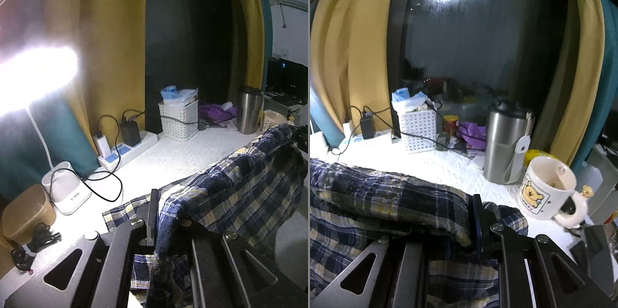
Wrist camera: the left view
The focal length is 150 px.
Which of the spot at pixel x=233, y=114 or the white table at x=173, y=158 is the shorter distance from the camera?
the white table at x=173, y=158
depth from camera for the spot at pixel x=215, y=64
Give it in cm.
~59.7 cm
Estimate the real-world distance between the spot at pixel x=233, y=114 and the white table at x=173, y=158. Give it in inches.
~13.4 in
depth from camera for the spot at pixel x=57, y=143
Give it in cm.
~26.3 cm
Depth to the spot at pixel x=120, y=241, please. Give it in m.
~0.063 m
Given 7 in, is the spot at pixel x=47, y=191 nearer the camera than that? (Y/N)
N
